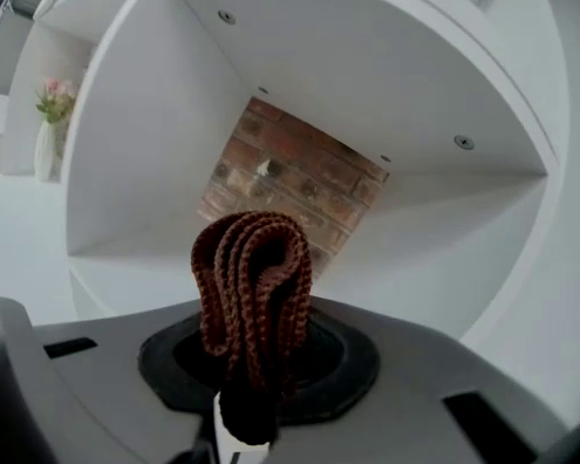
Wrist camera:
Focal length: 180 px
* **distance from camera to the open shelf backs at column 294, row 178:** 0.351 m.
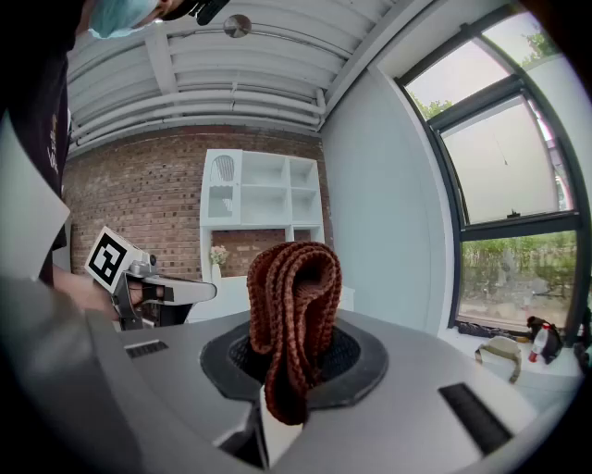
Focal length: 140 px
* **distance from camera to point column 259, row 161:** 1.220 m.
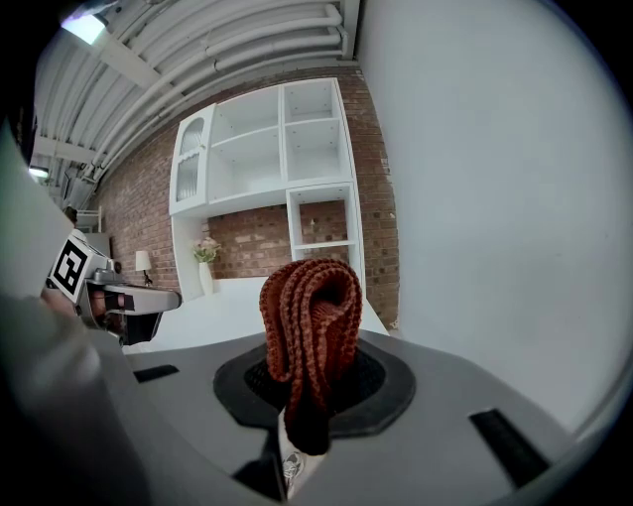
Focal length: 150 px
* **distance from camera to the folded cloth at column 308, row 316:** 0.060 m.
